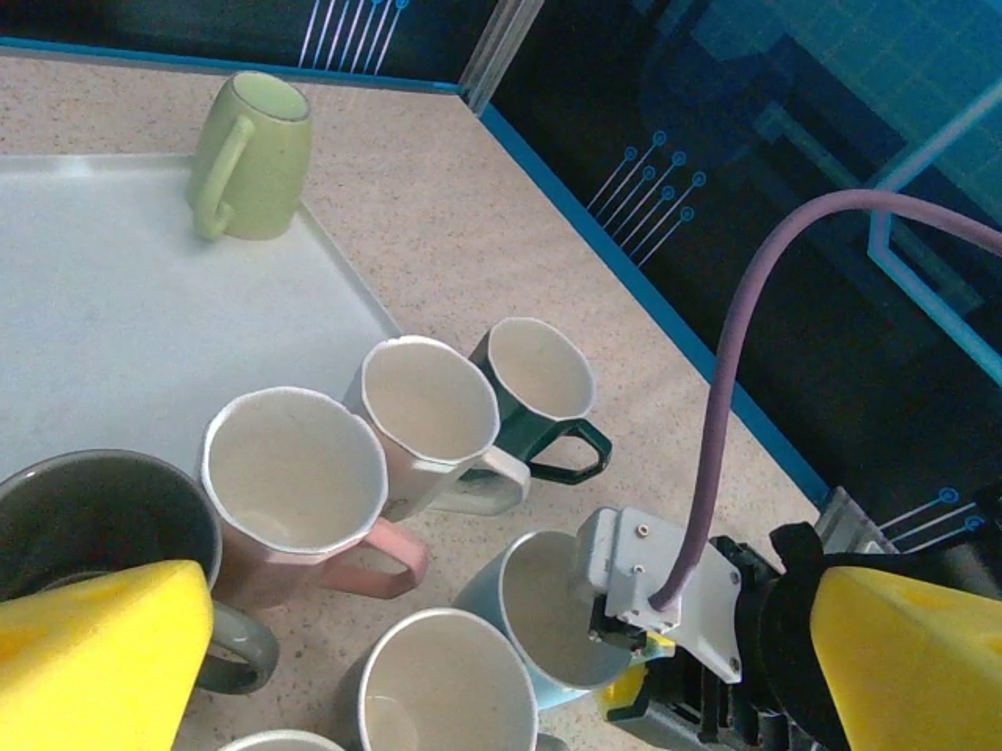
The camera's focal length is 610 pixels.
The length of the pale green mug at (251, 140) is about twelve centimetres.
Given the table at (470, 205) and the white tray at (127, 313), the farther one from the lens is the table.
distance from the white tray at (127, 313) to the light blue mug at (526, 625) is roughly thirty-two centimetres
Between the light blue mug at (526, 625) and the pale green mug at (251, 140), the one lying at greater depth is the pale green mug.
